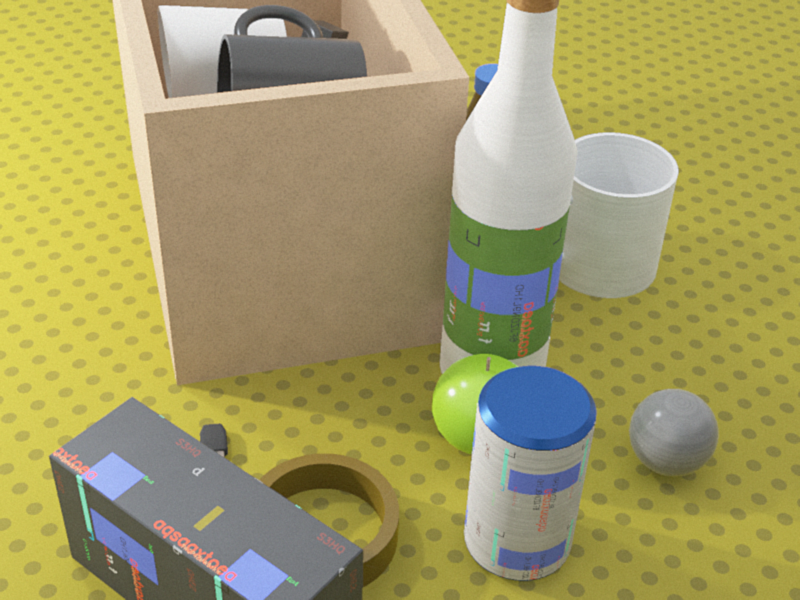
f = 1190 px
[request] Estimate the distance between the camera and the mug at (x=613, y=223). Reply in plain English.
[reply] Roughly 88.3 cm from the viewpoint.
[request] How far does the spot at pixel (x=473, y=371) lie from the point of view of this shot? Reply in plain English.
[reply] Approximately 76.8 cm.
[request] The can at (x=528, y=471) and the spot at pixel (x=274, y=468): distance? Reply in plain English.
[reply] 17.8 cm
[request] how far is the mug at (x=613, y=223) from the spot at pixel (x=167, y=584) in real life
Reply in plain English.
[reply] ~42.5 cm
[request] What's the camera's distance to the ball at (x=673, y=432)? Reply in plain English.
[reply] That's 75.1 cm.
[request] Of the two, the spot at pixel (x=428, y=267) and the can at (x=528, y=471), which is closest to the camera? Reply in plain English.
[reply] The can at (x=528, y=471) is the nearer one.
